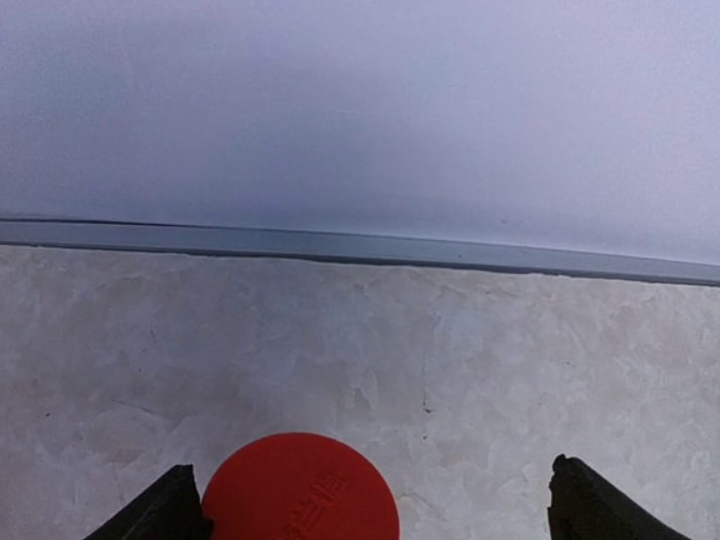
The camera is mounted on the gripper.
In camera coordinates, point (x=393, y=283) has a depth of twenty-seven centimetres.
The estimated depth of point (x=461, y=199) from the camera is twenty-nine centimetres.
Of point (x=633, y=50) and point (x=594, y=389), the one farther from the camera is point (x=594, y=389).
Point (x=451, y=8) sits eighteen centimetres from the camera.
